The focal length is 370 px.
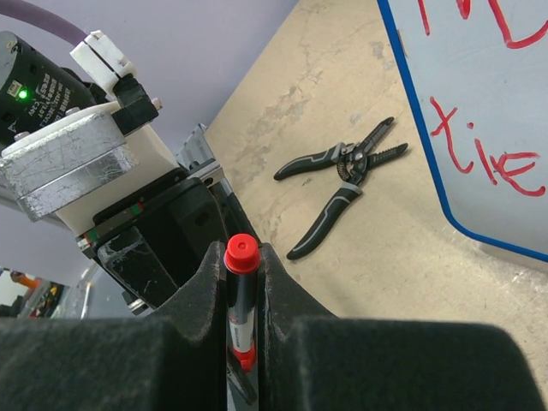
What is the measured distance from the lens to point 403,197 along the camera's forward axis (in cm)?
33.5

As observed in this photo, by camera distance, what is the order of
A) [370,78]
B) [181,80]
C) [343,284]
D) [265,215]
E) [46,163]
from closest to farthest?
[46,163] → [343,284] → [370,78] → [265,215] → [181,80]

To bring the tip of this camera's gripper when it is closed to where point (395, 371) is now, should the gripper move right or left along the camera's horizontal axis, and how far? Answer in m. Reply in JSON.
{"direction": "right", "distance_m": 0.023}

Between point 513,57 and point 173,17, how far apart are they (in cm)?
59.2

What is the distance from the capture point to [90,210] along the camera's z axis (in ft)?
0.547

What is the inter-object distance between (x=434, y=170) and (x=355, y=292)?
13.4cm

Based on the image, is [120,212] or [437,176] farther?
[437,176]

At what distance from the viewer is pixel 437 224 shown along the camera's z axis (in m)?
0.302

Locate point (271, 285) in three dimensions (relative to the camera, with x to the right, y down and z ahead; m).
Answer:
(-0.001, 0.021, 0.098)

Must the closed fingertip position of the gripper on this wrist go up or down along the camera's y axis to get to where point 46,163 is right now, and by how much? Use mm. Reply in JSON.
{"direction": "up", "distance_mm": 42}

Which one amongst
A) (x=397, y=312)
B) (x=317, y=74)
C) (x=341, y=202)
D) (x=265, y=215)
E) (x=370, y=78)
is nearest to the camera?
(x=397, y=312)

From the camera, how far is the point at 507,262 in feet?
0.839

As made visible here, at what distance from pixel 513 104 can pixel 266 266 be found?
143 millimetres

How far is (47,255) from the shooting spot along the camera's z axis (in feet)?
2.597

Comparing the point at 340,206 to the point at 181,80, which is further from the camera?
the point at 181,80

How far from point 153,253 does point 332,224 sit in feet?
0.781

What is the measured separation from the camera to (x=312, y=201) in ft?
1.372

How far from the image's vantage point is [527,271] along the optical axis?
0.807 feet

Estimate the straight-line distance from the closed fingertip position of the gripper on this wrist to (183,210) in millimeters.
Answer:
47

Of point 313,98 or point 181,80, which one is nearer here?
point 313,98

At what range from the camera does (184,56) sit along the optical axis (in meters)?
0.659

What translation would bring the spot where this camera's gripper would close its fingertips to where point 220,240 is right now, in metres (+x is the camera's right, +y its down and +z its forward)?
(-0.015, -0.010, 0.042)

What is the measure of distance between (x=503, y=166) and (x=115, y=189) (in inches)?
7.81

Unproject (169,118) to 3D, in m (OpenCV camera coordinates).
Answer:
(-0.204, -0.170, 0.716)

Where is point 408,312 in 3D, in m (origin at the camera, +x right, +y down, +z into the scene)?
(0.102, 0.082, 0.289)

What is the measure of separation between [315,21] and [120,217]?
52.2cm

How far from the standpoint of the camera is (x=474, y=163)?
8.50 inches
